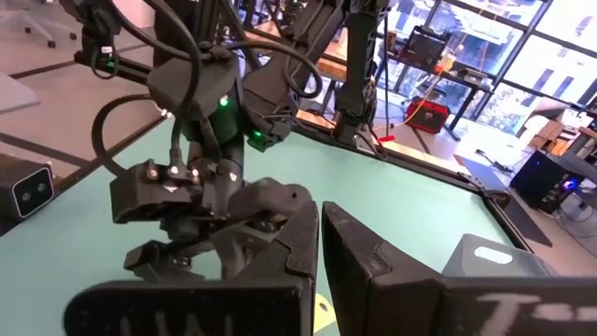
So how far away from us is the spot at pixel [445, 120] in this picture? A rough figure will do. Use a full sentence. Looking through the camera, the spot at pixel [445, 120] is about 3.68 m away.
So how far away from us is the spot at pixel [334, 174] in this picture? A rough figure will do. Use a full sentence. Looking through the camera, the spot at pixel [334, 174] is about 0.60 m away.
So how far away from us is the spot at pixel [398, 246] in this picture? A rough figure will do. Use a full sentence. Looking through the camera, the spot at pixel [398, 246] is about 0.47 m away.
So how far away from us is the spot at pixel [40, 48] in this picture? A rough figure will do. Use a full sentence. Looking through the camera, the spot at pixel [40, 48] is about 2.46 m away.
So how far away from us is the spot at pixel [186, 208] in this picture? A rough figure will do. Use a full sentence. Looking through the camera, the spot at pixel [186, 208] is about 0.24 m away.
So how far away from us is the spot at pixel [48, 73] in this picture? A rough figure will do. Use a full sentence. Looking through the camera, the spot at pixel [48, 73] is about 2.16 m away.
